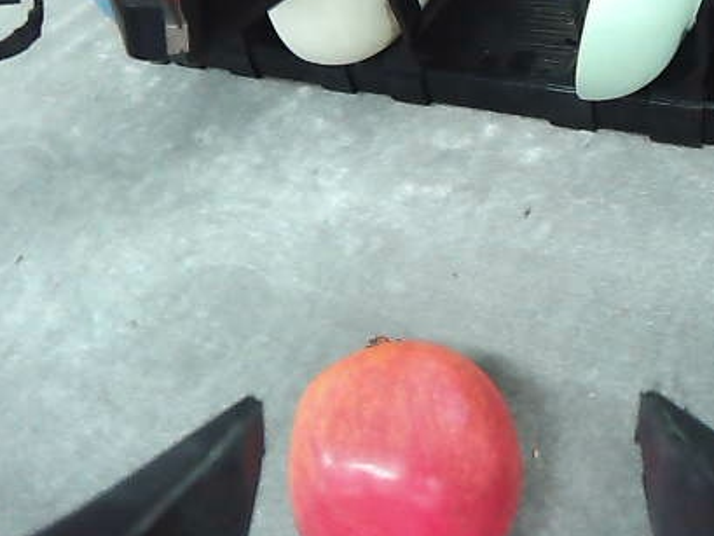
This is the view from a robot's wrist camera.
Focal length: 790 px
Question: the pomegranate near (407,465) further from lens than the surface at (121,411)
[1] Yes [2] No
Answer: [2] No

Question: What is the depth value of the surface at (386,114)?
[1] 16.3 inches [2] 29.6 inches [3] 98.6 inches [4] 54.1 inches
Answer: [1] 16.3 inches

Question: depth check: the surface at (536,269) vs the surface at (463,41), which is farther
[1] the surface at (536,269) [2] the surface at (463,41)
Answer: [2] the surface at (463,41)

Question: How far is the surface at (119,13) from where the picture was taken?
[1] 6.9 inches [2] 11.4 inches
Answer: [2] 11.4 inches

Question: Ranking the surface at (578,393) and the surface at (110,84) by distance from the camera, which comes out farther?
[1] the surface at (110,84) [2] the surface at (578,393)
Answer: [1] the surface at (110,84)

